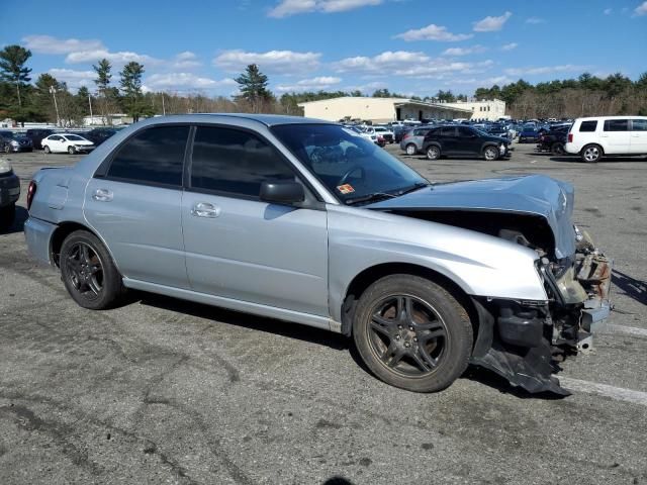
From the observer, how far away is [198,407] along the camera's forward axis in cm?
316

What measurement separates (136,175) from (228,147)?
923 mm

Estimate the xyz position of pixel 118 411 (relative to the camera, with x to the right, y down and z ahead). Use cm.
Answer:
(-120, 99, 312)

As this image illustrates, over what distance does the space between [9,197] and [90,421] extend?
6.27 m

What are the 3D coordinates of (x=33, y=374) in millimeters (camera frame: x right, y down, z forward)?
(-1974, 899, 3619)

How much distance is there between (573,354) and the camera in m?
3.55

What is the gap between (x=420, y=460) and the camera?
2.65 metres

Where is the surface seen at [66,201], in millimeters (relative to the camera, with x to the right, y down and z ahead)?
(-2241, -357, 4625)

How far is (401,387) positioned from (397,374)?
0.08 m

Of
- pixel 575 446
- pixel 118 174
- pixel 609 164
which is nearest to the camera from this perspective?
pixel 575 446

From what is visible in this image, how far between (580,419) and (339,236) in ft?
5.72

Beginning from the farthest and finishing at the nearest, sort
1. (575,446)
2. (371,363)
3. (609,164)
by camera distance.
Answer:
(609,164)
(371,363)
(575,446)

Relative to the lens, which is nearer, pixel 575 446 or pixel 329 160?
pixel 575 446

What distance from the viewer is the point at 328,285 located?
3.47m

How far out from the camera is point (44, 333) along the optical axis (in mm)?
4328

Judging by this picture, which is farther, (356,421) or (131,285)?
(131,285)

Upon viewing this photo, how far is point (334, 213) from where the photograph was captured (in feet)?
11.2

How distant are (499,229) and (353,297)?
103cm

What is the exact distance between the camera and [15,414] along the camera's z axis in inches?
122

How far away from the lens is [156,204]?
13.4 feet

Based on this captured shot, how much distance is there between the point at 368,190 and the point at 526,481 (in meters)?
2.09

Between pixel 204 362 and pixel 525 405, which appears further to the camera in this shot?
pixel 204 362

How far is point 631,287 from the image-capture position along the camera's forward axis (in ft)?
17.9
